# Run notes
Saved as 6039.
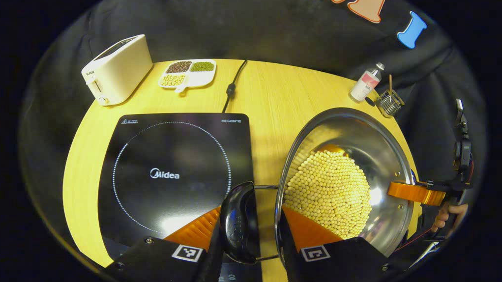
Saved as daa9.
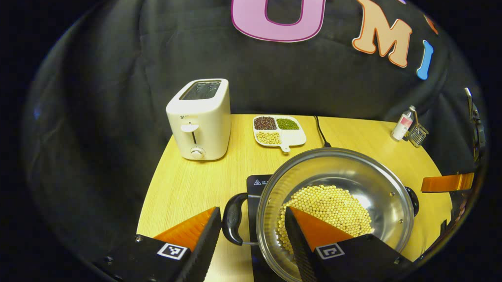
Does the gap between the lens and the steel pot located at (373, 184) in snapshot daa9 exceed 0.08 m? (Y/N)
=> Y
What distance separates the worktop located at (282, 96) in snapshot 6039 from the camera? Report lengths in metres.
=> 0.400 m
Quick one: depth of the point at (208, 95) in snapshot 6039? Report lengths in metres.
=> 0.360 m
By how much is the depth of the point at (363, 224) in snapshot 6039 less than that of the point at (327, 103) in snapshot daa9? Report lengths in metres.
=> 0.371 m
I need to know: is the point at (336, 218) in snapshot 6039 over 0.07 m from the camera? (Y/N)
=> Y
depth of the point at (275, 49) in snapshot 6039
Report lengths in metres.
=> 0.431 m
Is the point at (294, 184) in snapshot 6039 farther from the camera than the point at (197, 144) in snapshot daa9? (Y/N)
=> N
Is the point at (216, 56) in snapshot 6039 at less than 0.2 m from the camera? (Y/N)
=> N
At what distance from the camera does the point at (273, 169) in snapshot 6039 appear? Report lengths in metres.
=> 0.285 m
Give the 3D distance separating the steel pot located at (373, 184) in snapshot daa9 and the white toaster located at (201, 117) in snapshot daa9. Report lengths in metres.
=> 0.335 m
